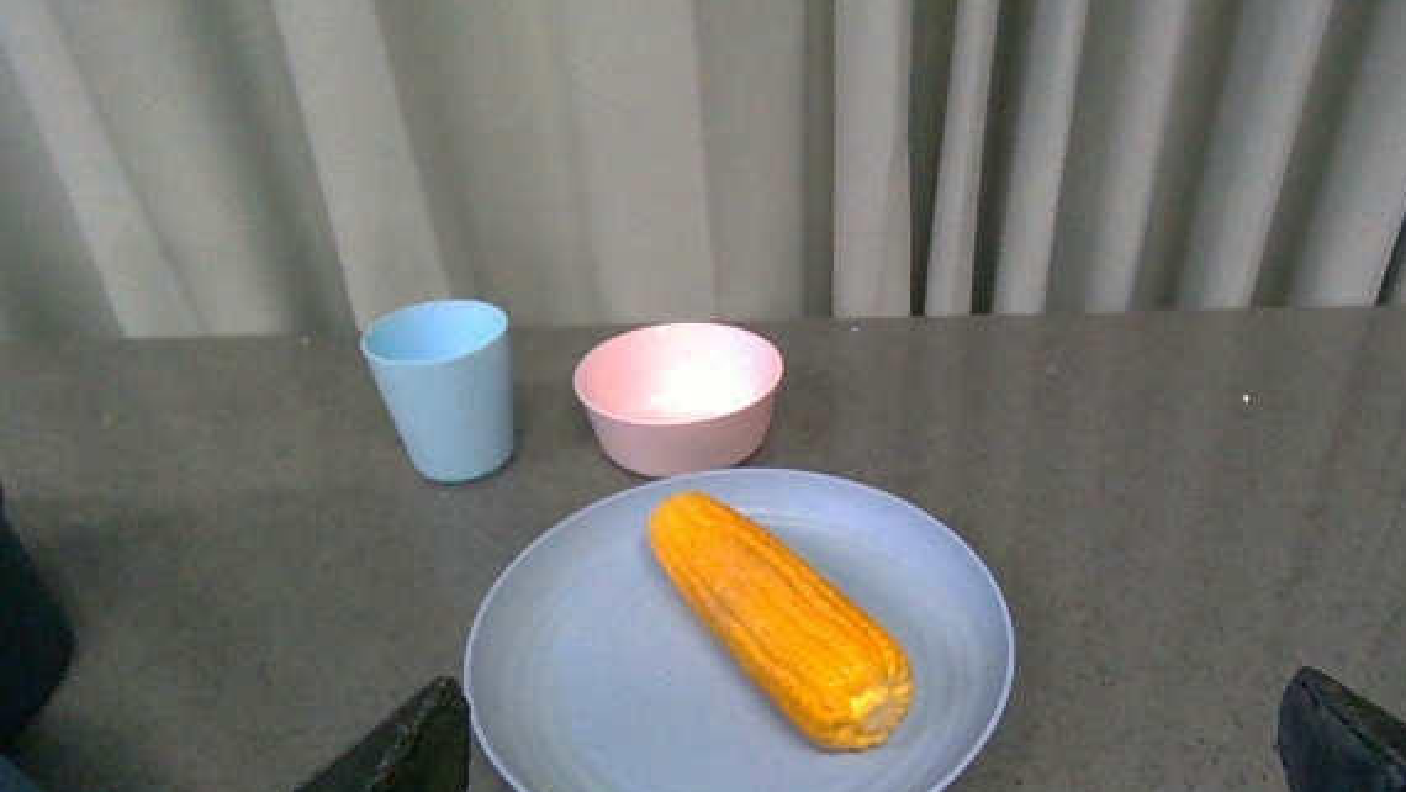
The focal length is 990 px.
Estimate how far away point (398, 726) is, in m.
0.09
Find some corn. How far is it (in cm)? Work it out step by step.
Pixel: (797, 635)
Edge pixels: (736, 658), (818, 576)
Span in pixels = √((818 − 736)² + (658 − 576)²) = 116 px
Real span ≈ 4.7 cm
Depth = focal length × real span ÷ span in pixels = 990 × 4.7 ÷ 116 = 40.1 cm
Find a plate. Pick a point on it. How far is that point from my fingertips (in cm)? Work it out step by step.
Where the fingertips would meet: at (866, 700), depth ≈ 10.0 cm
Plate: at (622, 721), depth ≈ 39.7 cm
Ahead = object depth − fingertip depth = 39.7 − 10.0 = 29.7 cm
Right of the fingertips ≈ -7.5 cm
Down from the fingertips ≈ 7.5 cm
Distance = √(ahead² + right² + down²) = √(29.7² + (-7.5)² + 7.5²) = 31.5 cm
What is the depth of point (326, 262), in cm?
72.1
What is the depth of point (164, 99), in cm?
62.7
